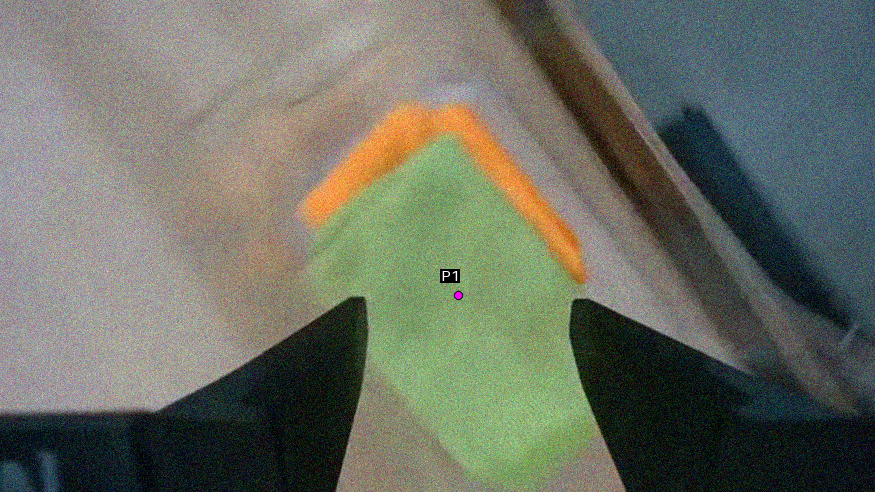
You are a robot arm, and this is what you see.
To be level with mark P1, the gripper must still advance 0.092 m.
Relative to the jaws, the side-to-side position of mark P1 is 0.001 m to the left.
